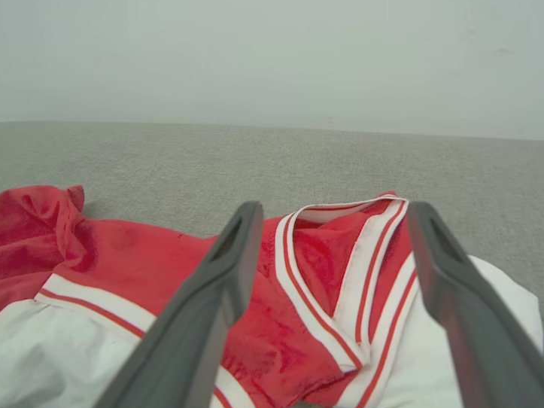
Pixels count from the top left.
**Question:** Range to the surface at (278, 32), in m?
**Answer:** I'd estimate 0.590 meters.

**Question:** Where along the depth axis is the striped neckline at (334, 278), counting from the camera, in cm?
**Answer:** 25.9 centimeters from the camera.

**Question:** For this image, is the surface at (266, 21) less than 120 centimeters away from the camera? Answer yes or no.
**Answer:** Yes.

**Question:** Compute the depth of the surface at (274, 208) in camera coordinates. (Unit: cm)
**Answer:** I'd say 34.3 centimeters.

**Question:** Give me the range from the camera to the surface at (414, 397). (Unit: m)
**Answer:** 0.198 meters.

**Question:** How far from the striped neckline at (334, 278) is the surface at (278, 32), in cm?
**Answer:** Looks like 46.9 centimeters.

